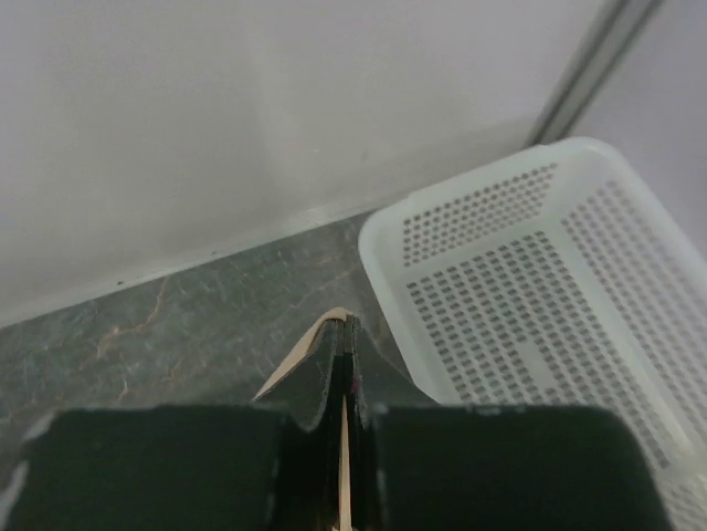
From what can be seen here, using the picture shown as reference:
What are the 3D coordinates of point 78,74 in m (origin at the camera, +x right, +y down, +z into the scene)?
(-0.165, -0.116, 0.259)

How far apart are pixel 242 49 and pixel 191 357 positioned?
306 millimetres

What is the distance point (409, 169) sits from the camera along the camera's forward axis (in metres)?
0.490

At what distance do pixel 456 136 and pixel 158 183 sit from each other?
11.88 inches

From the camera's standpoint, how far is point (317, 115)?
1.187 ft

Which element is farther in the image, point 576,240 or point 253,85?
point 576,240

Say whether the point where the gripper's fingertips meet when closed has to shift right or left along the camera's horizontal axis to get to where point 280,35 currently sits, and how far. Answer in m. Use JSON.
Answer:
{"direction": "left", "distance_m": 0.045}

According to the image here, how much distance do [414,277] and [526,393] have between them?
162 mm

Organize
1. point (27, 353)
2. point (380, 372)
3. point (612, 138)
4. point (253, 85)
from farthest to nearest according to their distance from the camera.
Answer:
point (27, 353), point (612, 138), point (253, 85), point (380, 372)

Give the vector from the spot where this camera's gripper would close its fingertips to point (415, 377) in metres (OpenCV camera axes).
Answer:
(0.052, 0.066, 0.186)

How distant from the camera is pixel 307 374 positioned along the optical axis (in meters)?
0.093

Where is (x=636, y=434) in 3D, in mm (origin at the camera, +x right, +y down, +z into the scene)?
(276, 162, 412)

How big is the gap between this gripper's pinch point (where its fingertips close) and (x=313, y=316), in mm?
320

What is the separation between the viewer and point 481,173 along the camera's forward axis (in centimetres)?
40.9

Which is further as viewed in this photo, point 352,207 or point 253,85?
point 352,207

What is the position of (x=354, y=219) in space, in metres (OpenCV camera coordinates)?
(0.003, -0.055, 0.508)

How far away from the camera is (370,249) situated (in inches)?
15.08

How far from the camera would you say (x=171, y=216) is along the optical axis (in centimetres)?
41.7

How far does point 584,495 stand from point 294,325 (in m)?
0.441

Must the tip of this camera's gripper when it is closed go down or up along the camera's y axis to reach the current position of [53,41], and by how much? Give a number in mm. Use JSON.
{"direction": "up", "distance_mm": 146}

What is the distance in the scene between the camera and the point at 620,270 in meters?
0.426

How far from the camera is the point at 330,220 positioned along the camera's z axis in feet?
1.663

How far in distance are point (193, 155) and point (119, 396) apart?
260 mm

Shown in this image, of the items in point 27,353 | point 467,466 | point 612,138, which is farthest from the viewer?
point 27,353

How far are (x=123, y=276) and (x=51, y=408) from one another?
0.149 m

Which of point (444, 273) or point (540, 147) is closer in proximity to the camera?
point (540, 147)

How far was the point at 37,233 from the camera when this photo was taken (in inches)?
14.68
